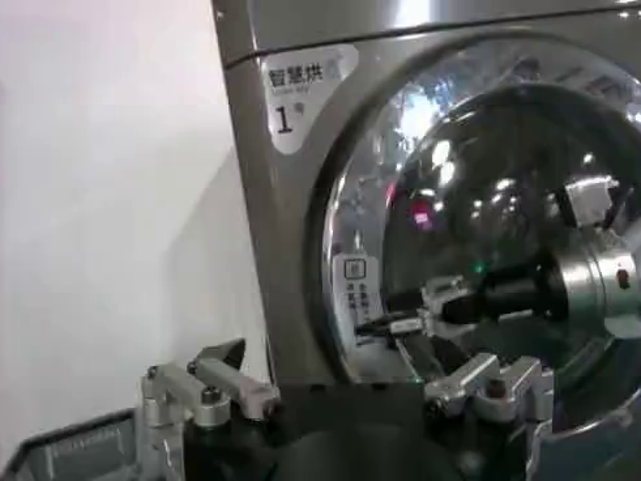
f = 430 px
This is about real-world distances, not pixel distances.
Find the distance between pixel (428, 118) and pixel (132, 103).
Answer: 43.0 in
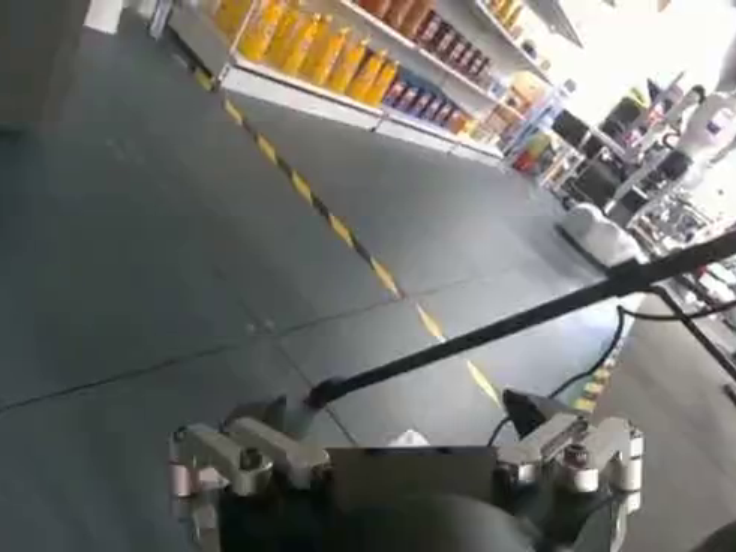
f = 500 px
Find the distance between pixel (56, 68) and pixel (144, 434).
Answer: 24.3 in
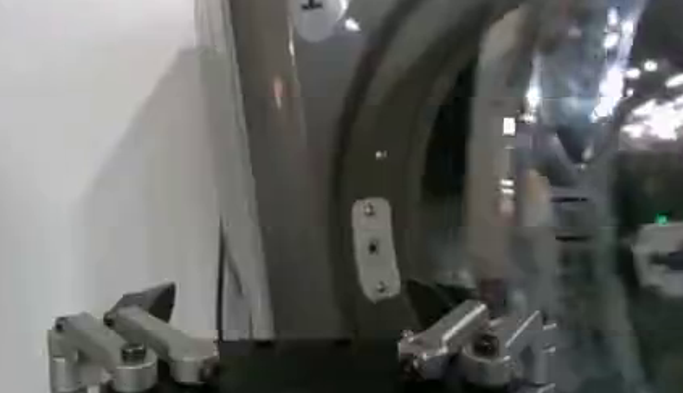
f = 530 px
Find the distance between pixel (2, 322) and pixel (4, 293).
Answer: 2.3 in
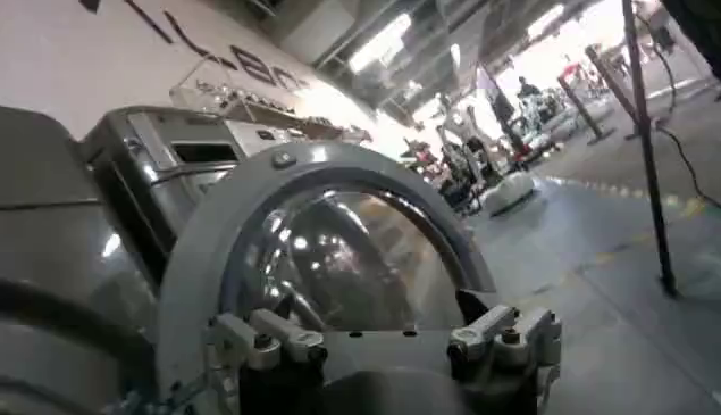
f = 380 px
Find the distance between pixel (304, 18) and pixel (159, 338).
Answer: 182.7 in
